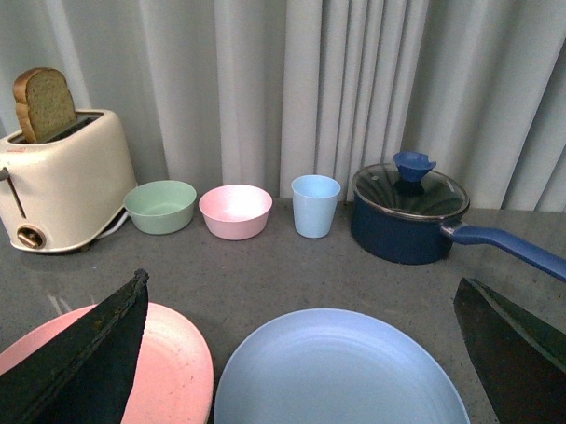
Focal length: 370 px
### what correction lines the end effector up with the light blue plate at (316, 365)? horizontal and vertical
Report lengths in cm. Just the number. Positive means right and down.
+4.2, +26.9

### The pink plate at (172, 387), left or right of the fingertips, and how much? Report lengths in cm. Just the number. Positive means right.
-10.2

### The light blue plate at (316, 365): still ahead of the fingertips after they advance 8 centimetres in the direction they face? Reply YES or NO.
YES.

